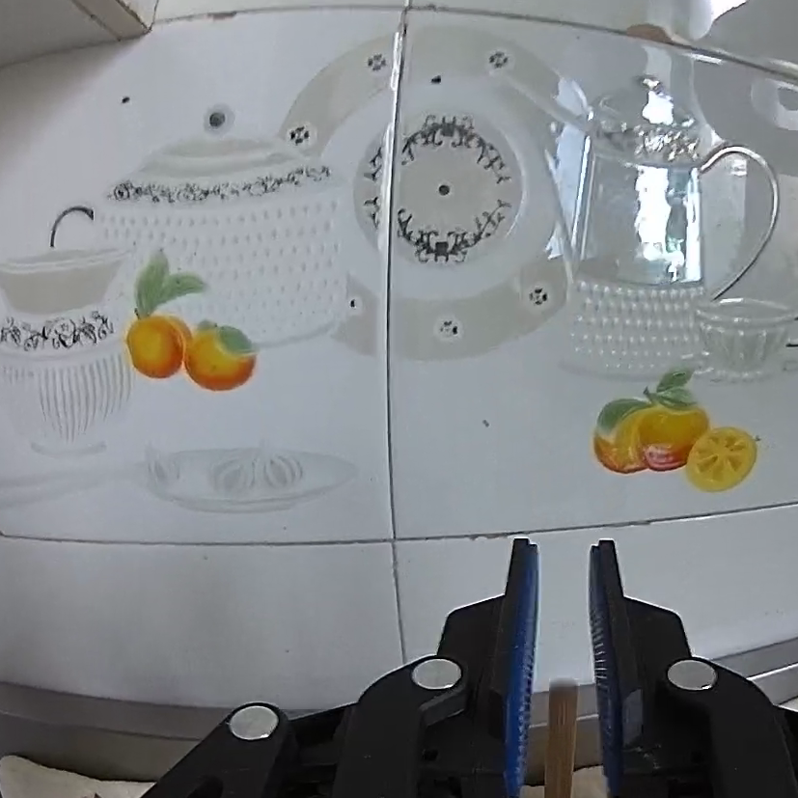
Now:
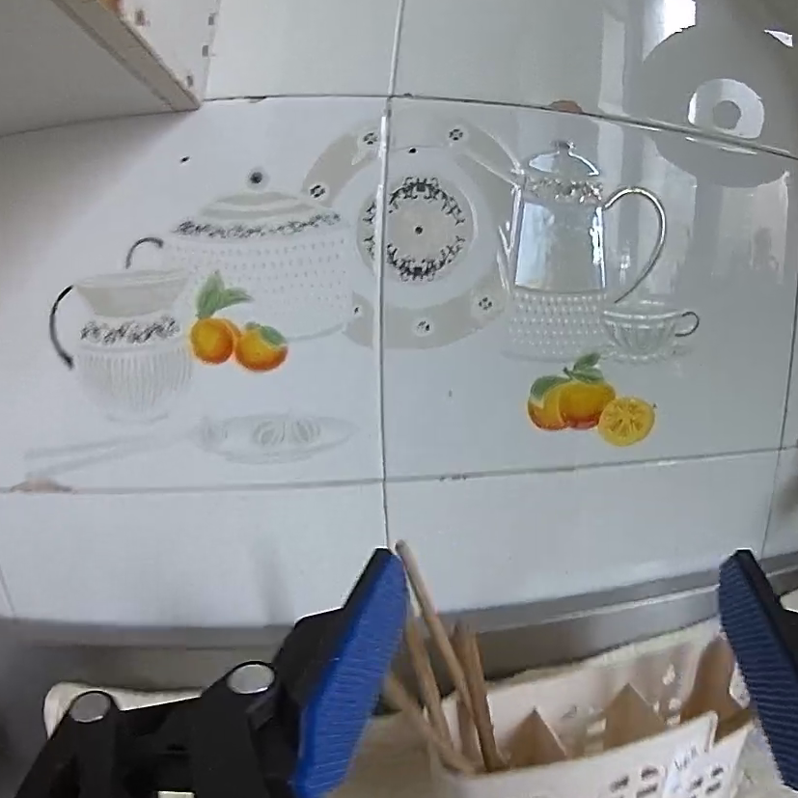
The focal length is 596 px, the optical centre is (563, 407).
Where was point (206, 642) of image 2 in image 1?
[175, 730]
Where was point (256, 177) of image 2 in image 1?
[216, 117]
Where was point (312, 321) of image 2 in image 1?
[290, 319]
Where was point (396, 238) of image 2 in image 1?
[410, 201]
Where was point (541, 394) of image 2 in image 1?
[613, 423]
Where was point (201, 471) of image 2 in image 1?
[149, 520]
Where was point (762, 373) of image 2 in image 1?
out of view
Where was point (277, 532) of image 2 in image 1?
[252, 601]
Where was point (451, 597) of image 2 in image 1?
hidden
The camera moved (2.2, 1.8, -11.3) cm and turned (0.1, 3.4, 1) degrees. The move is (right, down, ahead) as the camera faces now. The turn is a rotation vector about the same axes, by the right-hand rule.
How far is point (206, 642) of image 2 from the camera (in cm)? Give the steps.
Match in image 1: (175, 730)
Lens distortion: too large to triangulate
Depth by eye ≈ 34.5 cm
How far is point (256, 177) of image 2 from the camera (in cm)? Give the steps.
Match in image 1: (216, 117)
Lens distortion: too large to triangulate
Depth by eye ≈ 31.1 cm
